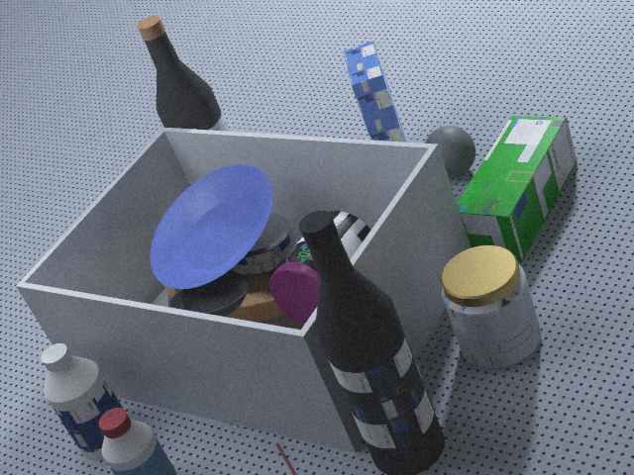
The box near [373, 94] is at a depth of 149 cm.
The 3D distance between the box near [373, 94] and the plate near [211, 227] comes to 26 cm.
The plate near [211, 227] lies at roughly 144 cm from the camera.
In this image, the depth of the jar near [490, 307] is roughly 123 cm.
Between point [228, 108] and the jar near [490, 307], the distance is 79 cm.
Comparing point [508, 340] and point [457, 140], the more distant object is point [457, 140].
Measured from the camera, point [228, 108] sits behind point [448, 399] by 63 cm.
